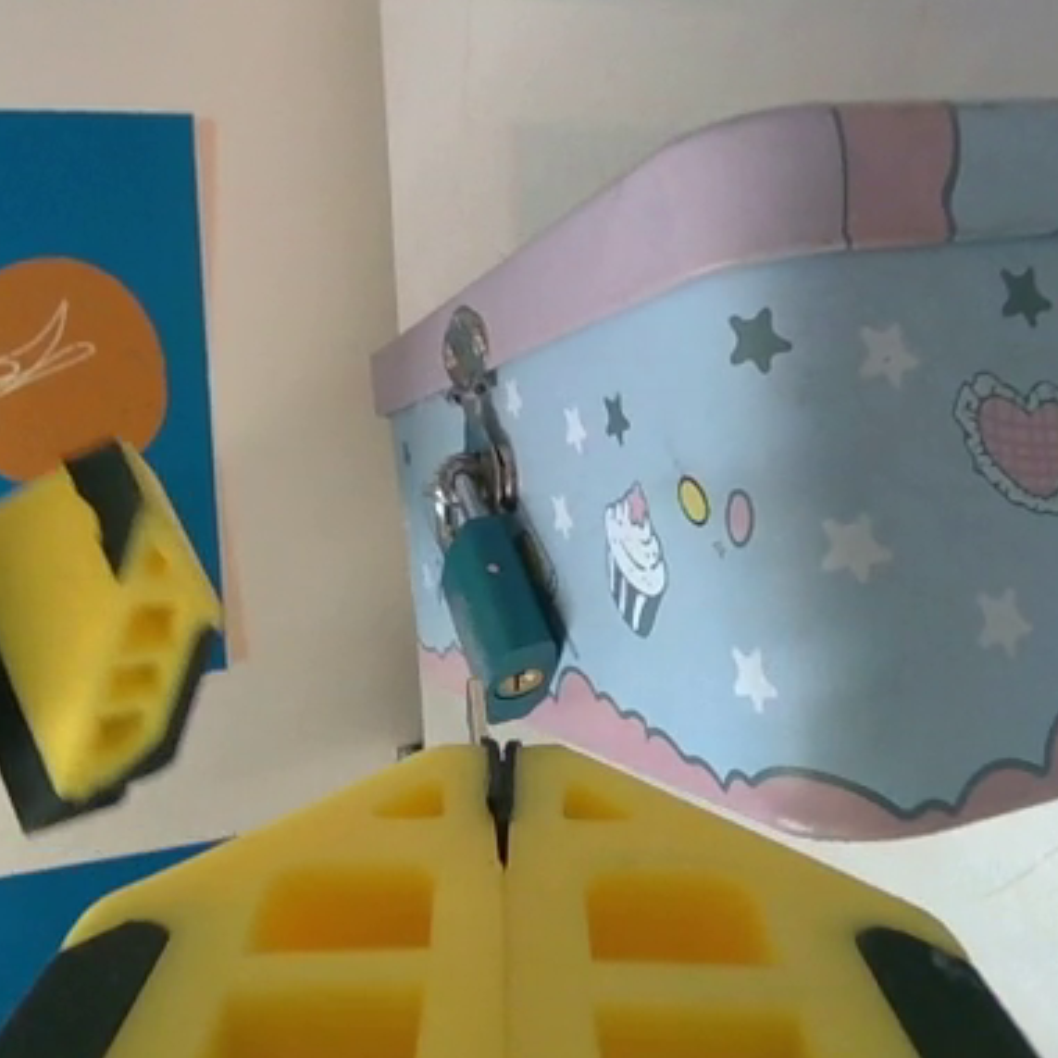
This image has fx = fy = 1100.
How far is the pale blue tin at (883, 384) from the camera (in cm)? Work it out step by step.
Actual size ≈ 7.1 cm
Opposite edges: (879, 108), (892, 833)
Size in the image = √((892 − 879)² + (833 − 108)²) = 725 px
Depth = focal length × actual size ÷ size in the image = 1100 × 7.1 ÷ 725 = 10.8 cm
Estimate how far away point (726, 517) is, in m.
0.117
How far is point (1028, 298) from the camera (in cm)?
11.4
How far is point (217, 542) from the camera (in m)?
0.805
